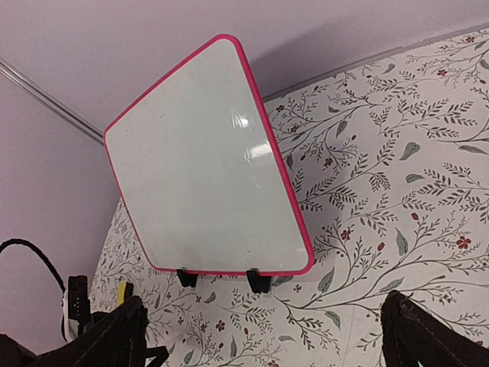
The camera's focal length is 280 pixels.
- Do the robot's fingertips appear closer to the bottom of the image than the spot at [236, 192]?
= yes
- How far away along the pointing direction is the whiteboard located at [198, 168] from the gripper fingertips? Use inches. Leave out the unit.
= 9.5
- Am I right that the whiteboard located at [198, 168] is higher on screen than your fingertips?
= yes
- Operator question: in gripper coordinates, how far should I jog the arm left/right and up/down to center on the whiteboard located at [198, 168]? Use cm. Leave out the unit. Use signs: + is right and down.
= (-7.6, 5.0)
